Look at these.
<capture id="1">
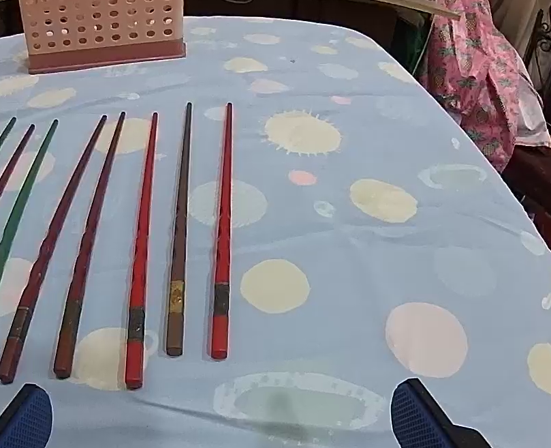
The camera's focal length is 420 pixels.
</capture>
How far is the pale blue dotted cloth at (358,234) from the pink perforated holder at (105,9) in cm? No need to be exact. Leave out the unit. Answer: 35
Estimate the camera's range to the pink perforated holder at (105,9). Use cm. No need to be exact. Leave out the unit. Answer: 38
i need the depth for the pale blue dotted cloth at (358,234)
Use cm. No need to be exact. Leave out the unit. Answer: 25
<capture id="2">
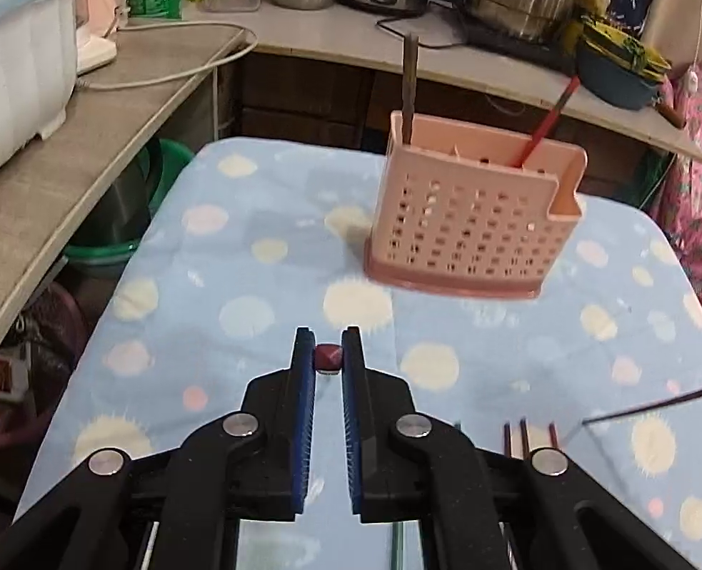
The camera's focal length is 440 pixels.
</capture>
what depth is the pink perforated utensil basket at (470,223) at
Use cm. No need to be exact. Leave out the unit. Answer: 36
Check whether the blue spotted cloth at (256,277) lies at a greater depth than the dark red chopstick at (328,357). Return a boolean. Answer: true
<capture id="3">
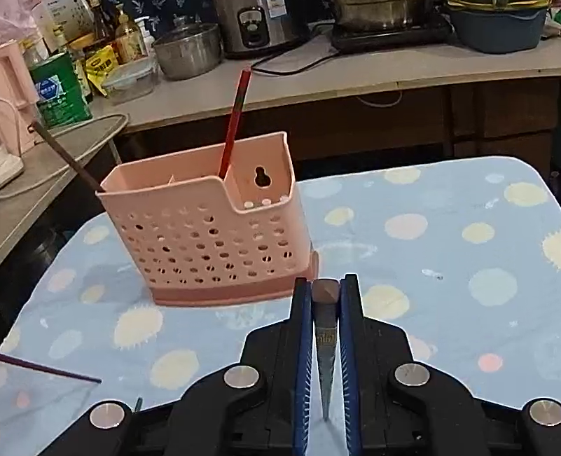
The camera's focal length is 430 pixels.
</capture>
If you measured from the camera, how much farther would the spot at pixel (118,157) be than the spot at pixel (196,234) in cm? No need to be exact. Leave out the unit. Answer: 53
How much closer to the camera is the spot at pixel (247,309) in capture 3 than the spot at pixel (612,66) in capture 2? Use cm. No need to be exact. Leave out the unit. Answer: 31
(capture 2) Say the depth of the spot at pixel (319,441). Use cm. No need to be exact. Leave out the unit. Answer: 31
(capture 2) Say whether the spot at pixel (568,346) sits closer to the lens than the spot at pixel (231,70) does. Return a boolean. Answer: true
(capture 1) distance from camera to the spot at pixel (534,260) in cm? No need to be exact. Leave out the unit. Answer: 26
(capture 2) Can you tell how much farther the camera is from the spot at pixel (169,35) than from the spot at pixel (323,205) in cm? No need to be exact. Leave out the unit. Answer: 13
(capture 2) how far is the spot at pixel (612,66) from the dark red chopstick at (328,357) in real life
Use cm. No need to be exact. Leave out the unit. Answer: 96
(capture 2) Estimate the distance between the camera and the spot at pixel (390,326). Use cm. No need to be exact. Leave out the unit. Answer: 38
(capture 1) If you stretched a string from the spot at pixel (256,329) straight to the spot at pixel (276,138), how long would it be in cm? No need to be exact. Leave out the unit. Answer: 17
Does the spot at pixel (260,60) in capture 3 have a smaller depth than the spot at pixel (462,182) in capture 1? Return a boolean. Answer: false
